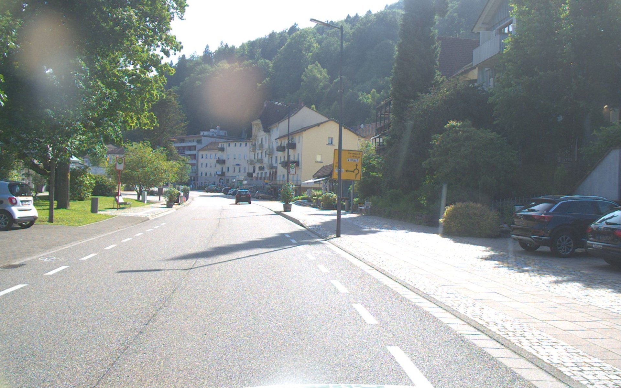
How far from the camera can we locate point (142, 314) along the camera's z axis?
21.3 ft

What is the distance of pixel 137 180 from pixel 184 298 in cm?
4994

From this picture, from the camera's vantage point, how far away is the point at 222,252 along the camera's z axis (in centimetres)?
1333

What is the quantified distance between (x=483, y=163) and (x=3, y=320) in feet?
68.8

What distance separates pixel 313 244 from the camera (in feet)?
51.1

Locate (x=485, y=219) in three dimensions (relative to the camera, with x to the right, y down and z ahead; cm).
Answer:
(615, 99, 1893)

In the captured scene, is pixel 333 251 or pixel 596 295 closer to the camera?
pixel 596 295

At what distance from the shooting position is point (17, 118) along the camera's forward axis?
62.1 feet

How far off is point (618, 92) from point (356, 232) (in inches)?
649

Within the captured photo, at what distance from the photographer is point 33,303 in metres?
7.17

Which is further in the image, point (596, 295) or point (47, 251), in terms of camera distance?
point (47, 251)

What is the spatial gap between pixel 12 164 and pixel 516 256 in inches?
868

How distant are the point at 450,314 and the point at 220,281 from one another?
4.05 metres

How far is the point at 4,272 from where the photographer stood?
9.78m

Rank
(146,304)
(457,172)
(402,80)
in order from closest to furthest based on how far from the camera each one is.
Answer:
(146,304) → (457,172) → (402,80)

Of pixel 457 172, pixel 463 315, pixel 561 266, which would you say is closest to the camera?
pixel 463 315

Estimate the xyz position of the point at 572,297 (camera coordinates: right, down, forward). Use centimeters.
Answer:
(399, 159, 812)

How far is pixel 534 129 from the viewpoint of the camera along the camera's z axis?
80.8 ft

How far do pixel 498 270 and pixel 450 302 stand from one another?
4.04 metres

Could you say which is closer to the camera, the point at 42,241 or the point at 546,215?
the point at 546,215

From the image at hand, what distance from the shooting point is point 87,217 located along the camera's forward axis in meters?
24.4

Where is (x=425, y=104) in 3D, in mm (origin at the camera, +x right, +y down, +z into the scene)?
(6106, -4567, 28894)

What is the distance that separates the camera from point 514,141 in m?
26.2
